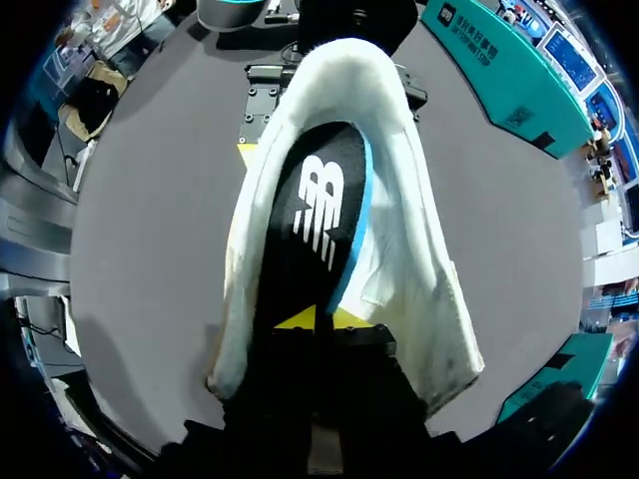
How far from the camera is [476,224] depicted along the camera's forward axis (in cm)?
17.4

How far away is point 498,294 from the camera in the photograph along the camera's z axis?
160 mm

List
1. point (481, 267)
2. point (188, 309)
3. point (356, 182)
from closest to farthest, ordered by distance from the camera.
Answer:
1. point (356, 182)
2. point (188, 309)
3. point (481, 267)

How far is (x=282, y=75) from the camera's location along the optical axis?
0.370ft

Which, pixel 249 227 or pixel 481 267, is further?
pixel 481 267

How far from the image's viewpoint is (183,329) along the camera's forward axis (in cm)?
13.5

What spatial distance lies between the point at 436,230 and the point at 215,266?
0.498 ft

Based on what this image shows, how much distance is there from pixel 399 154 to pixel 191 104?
0.24 metres

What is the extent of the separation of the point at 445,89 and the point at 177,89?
14.64 inches

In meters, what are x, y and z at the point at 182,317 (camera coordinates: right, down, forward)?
(-0.118, 0.074, 0.137)

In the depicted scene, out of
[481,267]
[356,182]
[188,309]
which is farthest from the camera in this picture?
[481,267]

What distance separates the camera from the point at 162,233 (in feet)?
0.49

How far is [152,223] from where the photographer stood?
0.15 metres

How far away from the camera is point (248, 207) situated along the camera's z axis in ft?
0.24

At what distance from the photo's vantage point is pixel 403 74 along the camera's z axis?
0.12m

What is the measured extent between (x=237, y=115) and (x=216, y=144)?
0.04m

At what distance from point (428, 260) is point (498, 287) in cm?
17.5

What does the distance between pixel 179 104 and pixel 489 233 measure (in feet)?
1.26

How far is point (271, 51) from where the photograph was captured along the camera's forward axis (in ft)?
0.68

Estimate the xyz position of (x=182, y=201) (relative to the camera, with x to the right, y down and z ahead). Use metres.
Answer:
(-0.126, -0.026, 0.157)

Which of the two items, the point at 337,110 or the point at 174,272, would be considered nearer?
the point at 337,110

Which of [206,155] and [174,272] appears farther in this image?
[206,155]

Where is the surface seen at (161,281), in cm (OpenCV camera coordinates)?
(-14.2, 4.6, 14.1)
